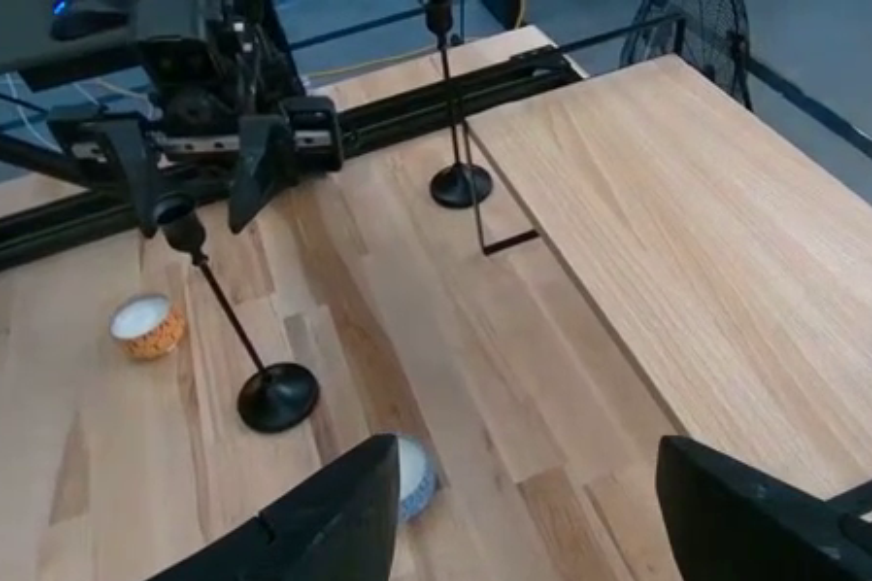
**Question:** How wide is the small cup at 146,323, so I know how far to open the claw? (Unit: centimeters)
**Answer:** Somewhere near 5.8 cm.

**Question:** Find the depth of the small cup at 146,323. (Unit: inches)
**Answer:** Its depth is about 22.7 in.

